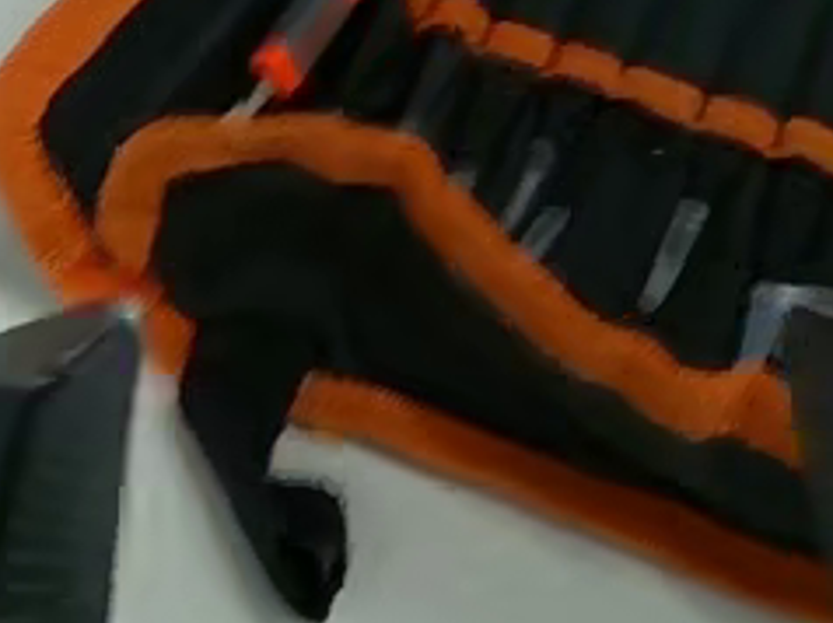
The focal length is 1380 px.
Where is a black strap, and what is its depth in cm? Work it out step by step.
Position in the image: (246, 372)
Endpoints: (237, 321), (288, 603)
Span in pixels = sqrt((288 - 237)^2 + (603 - 321)^2) = 287 px
Physical span: about 4.5 cm
Depth = focal length * physical span / span in pixels = 1380 * 4.5 / 287 = 21.6 cm
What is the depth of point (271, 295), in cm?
22.0
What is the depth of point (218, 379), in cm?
22.2
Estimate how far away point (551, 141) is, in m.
0.264
